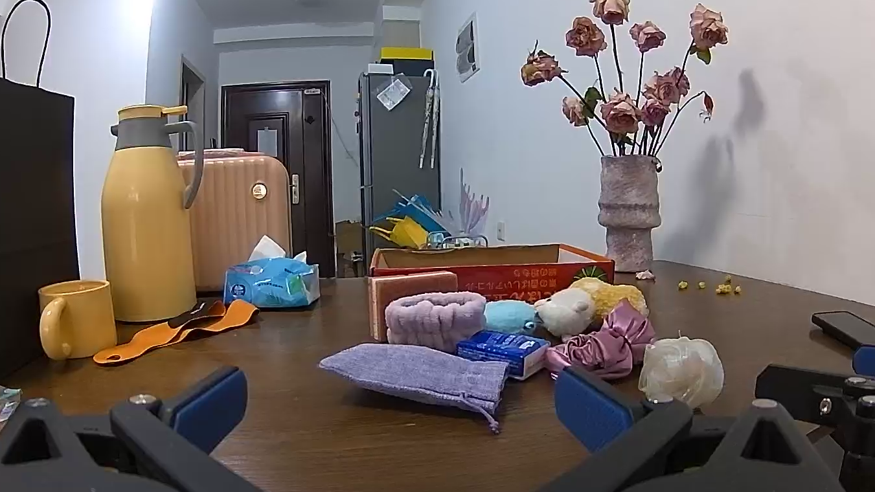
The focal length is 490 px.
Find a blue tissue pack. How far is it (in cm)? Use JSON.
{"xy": [525, 352], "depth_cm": 40.7}
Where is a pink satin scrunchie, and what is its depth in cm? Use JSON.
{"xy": [607, 352], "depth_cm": 37.4}
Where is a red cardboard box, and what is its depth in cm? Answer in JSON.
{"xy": [528, 273], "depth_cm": 60.9}
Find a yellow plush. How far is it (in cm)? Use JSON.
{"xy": [604, 294], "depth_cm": 52.7}
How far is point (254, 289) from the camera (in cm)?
68.3
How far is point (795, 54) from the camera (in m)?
0.608
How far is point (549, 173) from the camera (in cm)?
176.0
